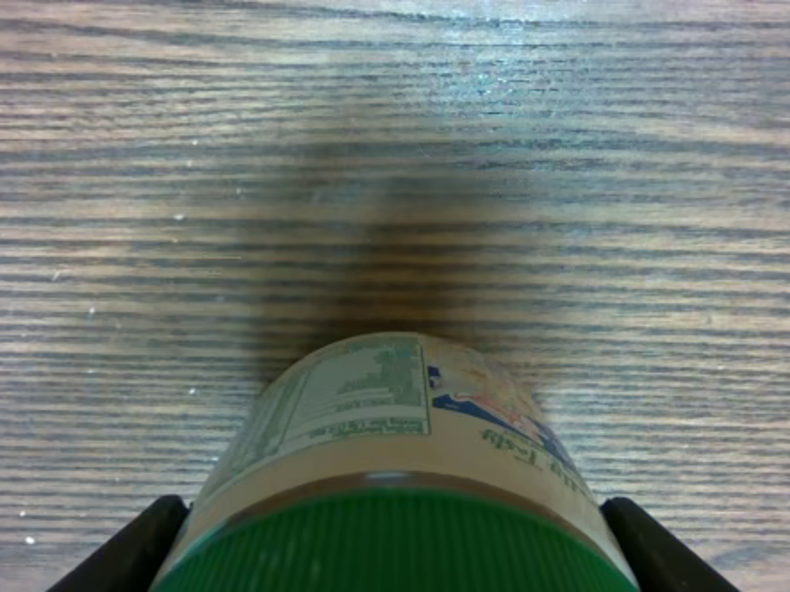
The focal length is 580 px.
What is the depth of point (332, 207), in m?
0.116
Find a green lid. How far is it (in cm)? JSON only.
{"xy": [395, 564], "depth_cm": 5.8}
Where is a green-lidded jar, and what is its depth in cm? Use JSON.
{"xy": [395, 523], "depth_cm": 6.2}
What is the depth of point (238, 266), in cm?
11.9
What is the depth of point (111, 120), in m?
0.112
